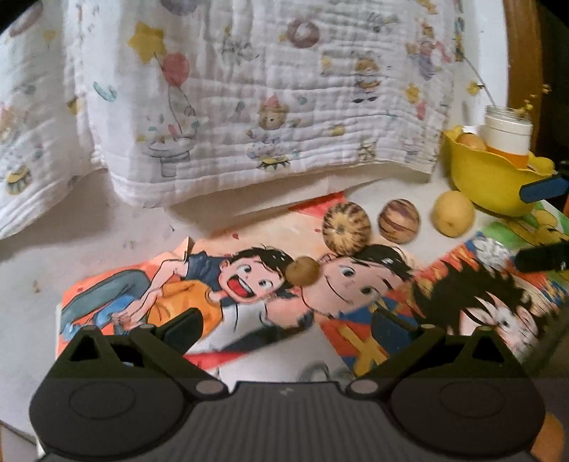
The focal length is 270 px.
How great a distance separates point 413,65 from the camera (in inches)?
9.65

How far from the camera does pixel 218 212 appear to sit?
251mm

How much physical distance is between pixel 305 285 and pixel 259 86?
183 mm

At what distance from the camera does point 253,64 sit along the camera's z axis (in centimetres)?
18.4

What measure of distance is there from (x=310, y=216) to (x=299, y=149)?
9.3 cm

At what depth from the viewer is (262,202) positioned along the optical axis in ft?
0.890

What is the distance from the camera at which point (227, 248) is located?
28.1 centimetres

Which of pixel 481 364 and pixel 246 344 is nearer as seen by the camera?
pixel 481 364

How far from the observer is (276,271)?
257 millimetres

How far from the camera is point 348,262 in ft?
0.861

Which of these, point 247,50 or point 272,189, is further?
point 272,189

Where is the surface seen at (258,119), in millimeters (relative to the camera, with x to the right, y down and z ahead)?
(-26, -112, 213)

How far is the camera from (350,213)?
245 mm

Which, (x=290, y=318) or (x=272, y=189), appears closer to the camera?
(x=290, y=318)

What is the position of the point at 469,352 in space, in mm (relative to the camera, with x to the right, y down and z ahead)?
(59, 35, 66)

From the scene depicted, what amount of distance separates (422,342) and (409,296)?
0.149m

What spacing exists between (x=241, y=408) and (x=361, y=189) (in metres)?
0.342

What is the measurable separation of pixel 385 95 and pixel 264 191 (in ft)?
0.608

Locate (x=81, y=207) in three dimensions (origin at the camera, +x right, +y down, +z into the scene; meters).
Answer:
(-0.205, -0.039, 0.201)

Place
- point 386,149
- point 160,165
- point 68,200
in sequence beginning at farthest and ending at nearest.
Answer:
point 386,149, point 68,200, point 160,165

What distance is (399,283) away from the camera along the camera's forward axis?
0.231 metres

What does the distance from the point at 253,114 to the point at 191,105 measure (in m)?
0.061

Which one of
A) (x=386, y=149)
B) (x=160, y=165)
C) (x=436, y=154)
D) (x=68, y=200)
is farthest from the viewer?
(x=436, y=154)
